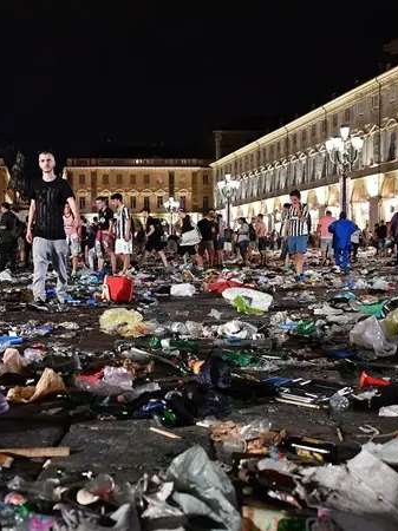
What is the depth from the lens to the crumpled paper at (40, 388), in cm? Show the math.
Opposite edges: (6, 396), (62, 378)
True size across the view ≈ 34.2 cm
Apparent size = √((62 - 6)² + (396 - 378)²) = 59 px
Focal length ≈ 630 px
Distance from the camera = focal length · true size / apparent size = 630 · 34.2 / 59 = 365.2 cm
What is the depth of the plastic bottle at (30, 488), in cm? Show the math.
Opposite edges: (6, 484), (60, 492)
True size across the view ≈ 19.4 cm
Apparent size = √((60 - 6)² + (492 - 484)²) = 55 px
Distance from the camera = focal length · true size / apparent size = 630 · 19.4 / 55 = 222.2 cm
